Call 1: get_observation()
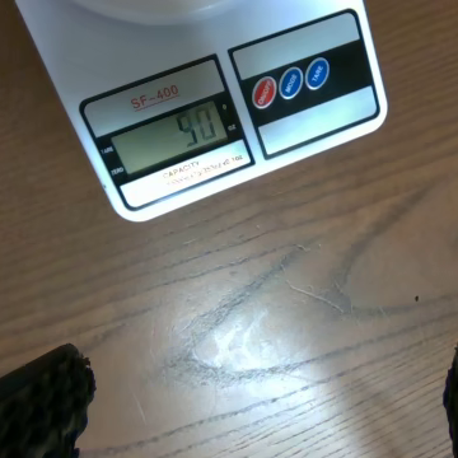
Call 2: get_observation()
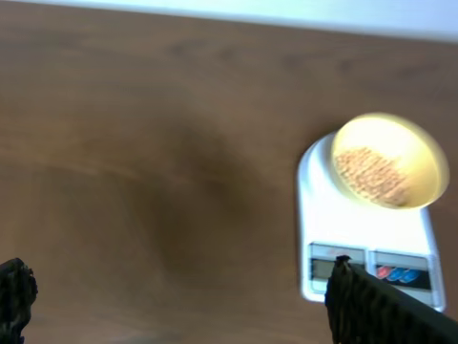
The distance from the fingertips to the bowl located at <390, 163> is 15.2 inches.
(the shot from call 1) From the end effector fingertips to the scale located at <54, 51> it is 6.6 inches.
